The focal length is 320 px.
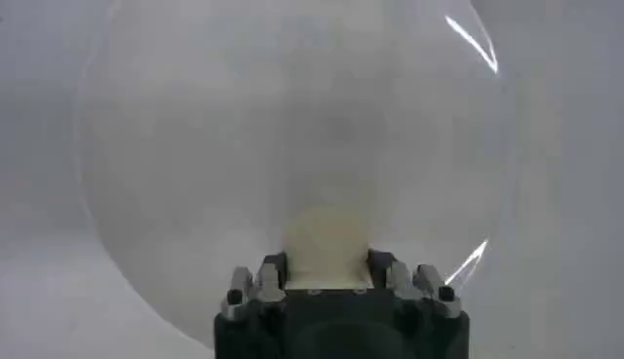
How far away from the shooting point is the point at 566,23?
290 millimetres

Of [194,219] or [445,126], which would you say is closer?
[194,219]

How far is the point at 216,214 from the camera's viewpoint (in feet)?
0.740

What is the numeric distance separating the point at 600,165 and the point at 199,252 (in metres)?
0.374

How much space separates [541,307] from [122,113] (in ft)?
1.263

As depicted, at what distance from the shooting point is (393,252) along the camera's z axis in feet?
0.845

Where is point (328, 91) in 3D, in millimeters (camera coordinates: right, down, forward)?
(11, -70, 240)

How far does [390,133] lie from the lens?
0.252 meters

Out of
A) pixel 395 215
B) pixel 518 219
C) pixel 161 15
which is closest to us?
pixel 161 15

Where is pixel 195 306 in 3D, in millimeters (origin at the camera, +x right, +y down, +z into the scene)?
(-84, 87, 225)

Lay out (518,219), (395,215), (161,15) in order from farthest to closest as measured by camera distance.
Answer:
(518,219) > (395,215) > (161,15)

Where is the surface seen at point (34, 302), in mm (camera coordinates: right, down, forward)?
(-183, 78, 206)

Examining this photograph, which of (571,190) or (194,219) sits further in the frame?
(571,190)

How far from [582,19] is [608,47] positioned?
1.55 inches

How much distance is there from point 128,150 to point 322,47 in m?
0.153

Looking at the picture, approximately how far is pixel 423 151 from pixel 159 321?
0.774 ft

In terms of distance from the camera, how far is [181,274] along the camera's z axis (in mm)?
222

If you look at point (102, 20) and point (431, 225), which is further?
point (431, 225)

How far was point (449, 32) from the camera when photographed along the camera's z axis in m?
0.245

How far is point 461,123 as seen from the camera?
0.857 ft

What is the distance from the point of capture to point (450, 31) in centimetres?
24.5

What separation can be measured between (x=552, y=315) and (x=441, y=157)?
0.194 meters

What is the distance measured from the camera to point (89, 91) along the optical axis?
19.3 cm
